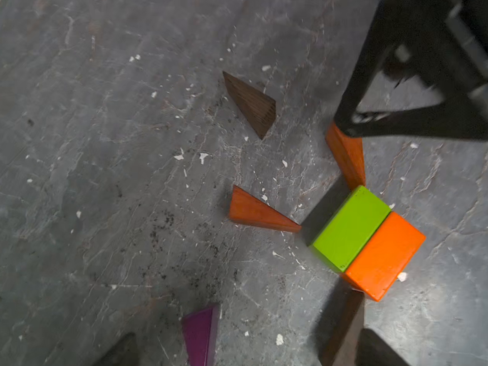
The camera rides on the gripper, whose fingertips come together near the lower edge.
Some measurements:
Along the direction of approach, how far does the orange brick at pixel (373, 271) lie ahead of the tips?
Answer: 8.4 centimetres
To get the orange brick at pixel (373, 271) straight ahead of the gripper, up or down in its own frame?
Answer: down
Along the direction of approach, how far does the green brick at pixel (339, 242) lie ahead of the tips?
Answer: 9.8 centimetres
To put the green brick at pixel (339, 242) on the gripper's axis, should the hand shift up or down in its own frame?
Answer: down
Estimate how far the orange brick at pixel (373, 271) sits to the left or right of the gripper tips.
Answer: 9.1 centimetres right
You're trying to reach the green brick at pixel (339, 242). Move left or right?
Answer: right
